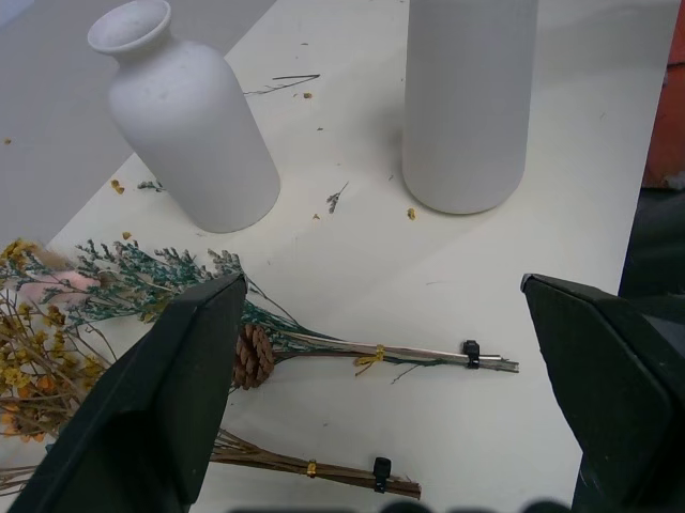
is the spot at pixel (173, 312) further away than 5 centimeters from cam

Yes

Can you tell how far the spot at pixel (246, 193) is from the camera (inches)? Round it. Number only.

11

